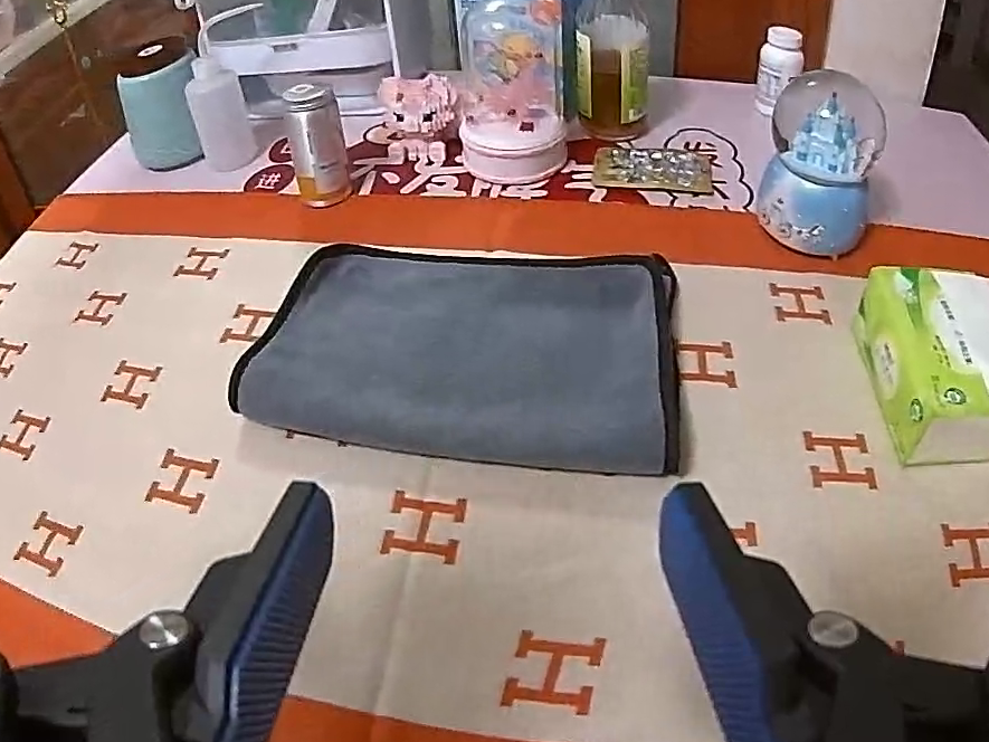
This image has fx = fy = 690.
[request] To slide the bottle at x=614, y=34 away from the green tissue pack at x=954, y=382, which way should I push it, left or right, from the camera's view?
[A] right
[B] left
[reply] [B]
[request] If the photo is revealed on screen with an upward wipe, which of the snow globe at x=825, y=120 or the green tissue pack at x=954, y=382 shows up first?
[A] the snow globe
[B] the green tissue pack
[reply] [B]
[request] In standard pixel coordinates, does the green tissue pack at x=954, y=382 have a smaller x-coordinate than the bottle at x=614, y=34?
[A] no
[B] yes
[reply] [A]
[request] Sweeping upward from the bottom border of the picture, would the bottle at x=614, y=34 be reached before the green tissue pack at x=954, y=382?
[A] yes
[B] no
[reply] [B]
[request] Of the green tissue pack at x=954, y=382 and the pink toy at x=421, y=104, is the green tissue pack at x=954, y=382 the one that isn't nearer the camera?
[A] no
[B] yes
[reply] [A]
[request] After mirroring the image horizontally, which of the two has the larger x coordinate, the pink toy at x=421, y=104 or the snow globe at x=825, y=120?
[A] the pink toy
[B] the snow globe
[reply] [A]
